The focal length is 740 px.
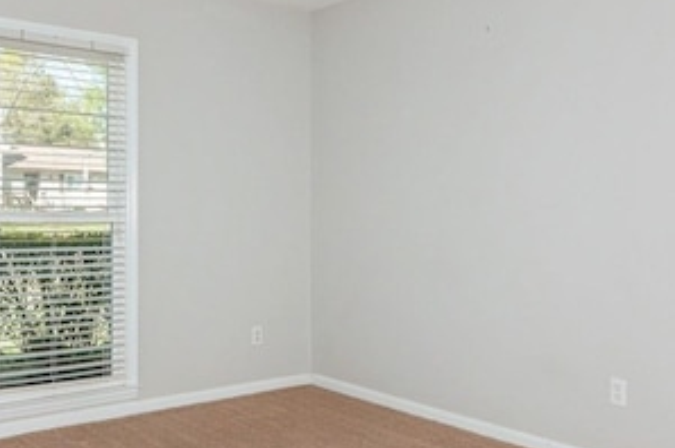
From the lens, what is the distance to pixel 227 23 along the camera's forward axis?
470 cm

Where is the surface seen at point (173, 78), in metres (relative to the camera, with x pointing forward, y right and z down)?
(4.44, -1.01, -0.90)

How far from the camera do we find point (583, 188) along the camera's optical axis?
11.7 ft

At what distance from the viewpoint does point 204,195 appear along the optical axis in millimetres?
4600

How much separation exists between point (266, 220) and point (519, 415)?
6.68ft

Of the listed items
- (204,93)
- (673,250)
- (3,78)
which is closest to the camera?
(673,250)

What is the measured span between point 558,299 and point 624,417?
60cm

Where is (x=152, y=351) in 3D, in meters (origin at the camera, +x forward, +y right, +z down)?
(4.37, -1.12, 0.77)

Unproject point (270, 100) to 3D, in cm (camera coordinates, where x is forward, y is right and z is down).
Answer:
(493, -46, -83)

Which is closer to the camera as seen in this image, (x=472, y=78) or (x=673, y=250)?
(x=673, y=250)

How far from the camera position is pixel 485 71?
13.1ft

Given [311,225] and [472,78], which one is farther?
[311,225]

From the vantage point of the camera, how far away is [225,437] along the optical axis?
3.87 m

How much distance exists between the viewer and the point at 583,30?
356 centimetres

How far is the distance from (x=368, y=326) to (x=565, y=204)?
5.24 feet

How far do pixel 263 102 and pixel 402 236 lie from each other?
131 cm

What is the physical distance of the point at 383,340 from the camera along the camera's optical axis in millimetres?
4609

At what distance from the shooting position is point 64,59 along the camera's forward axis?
4038 mm

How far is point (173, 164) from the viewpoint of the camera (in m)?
4.45

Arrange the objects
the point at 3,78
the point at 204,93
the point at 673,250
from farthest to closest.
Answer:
the point at 204,93
the point at 3,78
the point at 673,250

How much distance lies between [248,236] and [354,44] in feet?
4.71

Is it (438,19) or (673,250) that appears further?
(438,19)

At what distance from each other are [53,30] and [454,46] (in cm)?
223
